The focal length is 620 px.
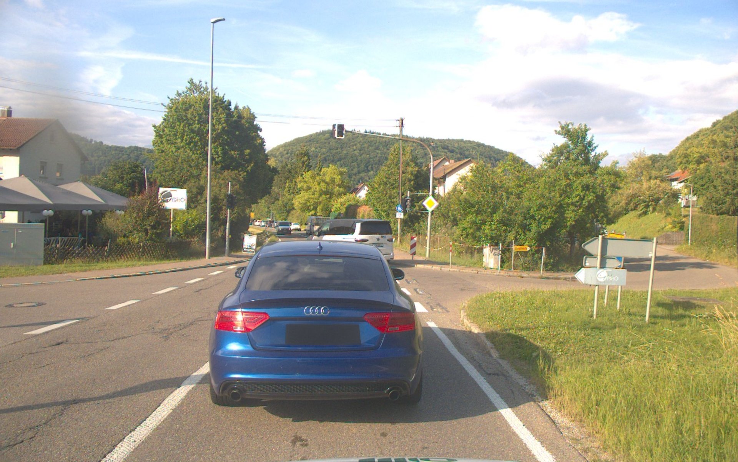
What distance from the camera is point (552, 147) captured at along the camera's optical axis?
2937 cm

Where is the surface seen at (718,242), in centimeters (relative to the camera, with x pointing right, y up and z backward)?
(2235, -93, -4044)

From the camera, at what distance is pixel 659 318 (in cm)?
1241

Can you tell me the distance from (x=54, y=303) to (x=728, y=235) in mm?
38654

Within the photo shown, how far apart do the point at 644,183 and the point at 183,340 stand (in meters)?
68.8

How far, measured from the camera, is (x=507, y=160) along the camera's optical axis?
28.9 metres

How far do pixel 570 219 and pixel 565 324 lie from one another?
17948 mm

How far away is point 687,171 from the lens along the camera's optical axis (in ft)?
212

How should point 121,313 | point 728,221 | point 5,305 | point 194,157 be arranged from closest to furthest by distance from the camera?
point 121,313
point 5,305
point 728,221
point 194,157

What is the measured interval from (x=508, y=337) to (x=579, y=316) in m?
2.80

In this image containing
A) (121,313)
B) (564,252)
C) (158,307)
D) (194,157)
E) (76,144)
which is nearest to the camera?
(121,313)

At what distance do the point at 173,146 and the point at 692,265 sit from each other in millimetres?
52611

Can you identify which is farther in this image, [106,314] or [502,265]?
[502,265]

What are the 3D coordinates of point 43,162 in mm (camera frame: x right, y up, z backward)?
(-26888, 5012, -50278)

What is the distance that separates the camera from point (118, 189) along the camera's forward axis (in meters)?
42.9

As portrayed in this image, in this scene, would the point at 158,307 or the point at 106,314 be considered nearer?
the point at 106,314

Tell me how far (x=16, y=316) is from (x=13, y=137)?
1733 inches

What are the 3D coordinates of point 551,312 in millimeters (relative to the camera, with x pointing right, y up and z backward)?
(3249, -1496, -11414)

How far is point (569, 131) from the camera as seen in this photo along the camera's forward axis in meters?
28.5

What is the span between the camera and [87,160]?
5579 cm

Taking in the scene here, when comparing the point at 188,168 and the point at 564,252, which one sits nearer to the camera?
the point at 564,252

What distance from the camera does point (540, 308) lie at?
470 inches

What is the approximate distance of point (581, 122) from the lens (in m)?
28.6
